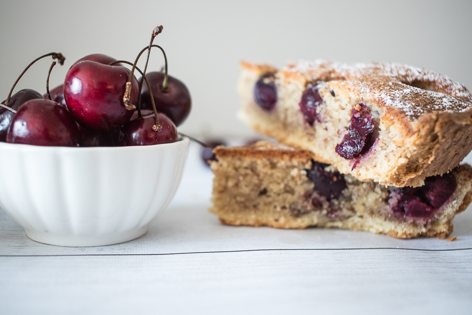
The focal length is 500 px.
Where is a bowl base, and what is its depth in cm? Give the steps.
Position in the image: (85, 238)
Edges: (28, 236), (146, 231)
Size in pixels = sqrt((146 - 28)**2 + (236 - 231)**2) = 118 px
True size ~ 4.5 cm
Distance = focal length * true size / size in pixels = 500 * 4.5 / 118 = 19.1 cm
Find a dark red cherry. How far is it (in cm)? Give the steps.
Position in the image: (99, 95)
Edges: (71, 67), (125, 123)
Size in pixels = sqrt((125 - 71)**2 + (123 - 67)**2) = 78 px
True size ~ 2.7 cm
Distance = focal length * true size / size in pixels = 500 * 2.7 / 78 = 17.3 cm
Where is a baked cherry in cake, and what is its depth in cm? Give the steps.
Position in the image: (422, 198)
Edges: (392, 211), (456, 183)
Size in pixels = sqrt((456 - 392)**2 + (211 - 183)**2) = 70 px
True size ~ 3.1 cm
Distance = focal length * true size / size in pixels = 500 * 3.1 / 70 = 22.1 cm
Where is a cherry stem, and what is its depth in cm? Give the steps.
Position in the image: (152, 37)
Edges: (138, 104), (157, 26)
Size in pixels = sqrt((157 - 138)**2 + (104 - 26)**2) = 80 px
True size ~ 3.0 cm
Distance = focal length * true size / size in pixels = 500 * 3.0 / 80 = 18.8 cm
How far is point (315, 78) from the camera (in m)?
0.257
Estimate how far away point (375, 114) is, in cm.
21.1
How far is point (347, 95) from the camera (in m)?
0.222
